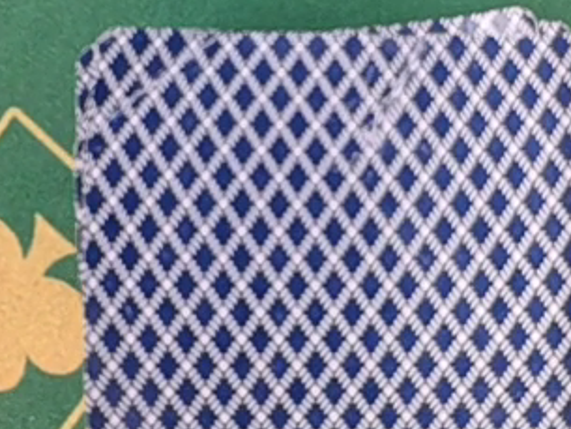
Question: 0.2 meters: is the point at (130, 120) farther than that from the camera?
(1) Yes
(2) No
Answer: 2

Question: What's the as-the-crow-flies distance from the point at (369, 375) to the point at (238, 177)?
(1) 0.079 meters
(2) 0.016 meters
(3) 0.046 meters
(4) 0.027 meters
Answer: 4

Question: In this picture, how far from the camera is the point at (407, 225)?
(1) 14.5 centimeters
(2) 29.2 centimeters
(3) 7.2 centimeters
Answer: 3

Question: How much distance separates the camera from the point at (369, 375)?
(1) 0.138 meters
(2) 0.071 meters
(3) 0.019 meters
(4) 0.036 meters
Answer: 2

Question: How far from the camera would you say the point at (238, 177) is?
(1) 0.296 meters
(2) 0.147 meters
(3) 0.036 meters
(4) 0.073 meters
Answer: 4

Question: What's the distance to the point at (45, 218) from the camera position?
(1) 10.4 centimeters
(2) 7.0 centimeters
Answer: 1

